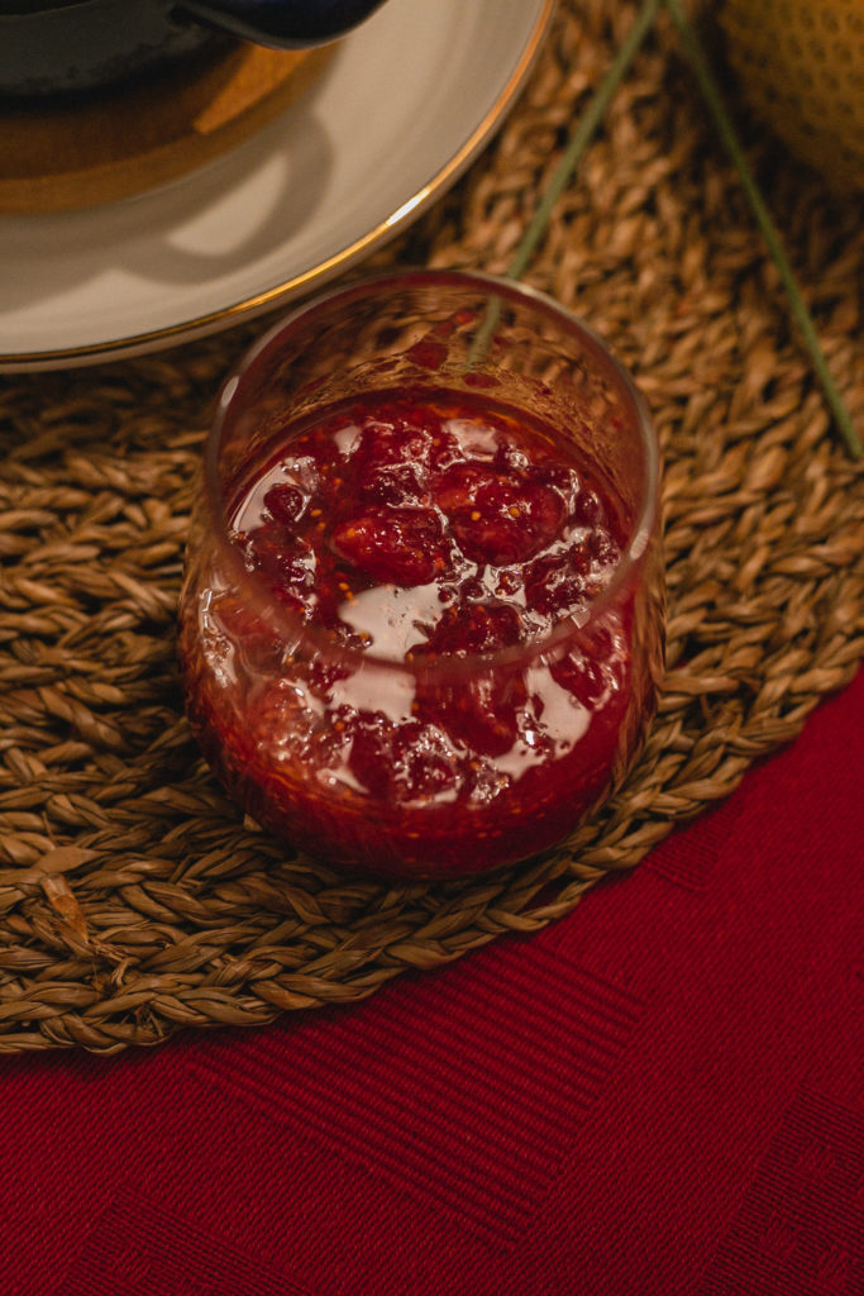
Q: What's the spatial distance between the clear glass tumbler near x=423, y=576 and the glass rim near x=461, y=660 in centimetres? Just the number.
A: 3.8
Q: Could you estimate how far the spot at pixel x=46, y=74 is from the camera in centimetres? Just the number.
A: 34.7
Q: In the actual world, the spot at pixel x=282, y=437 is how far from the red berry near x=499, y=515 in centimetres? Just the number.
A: 4.7
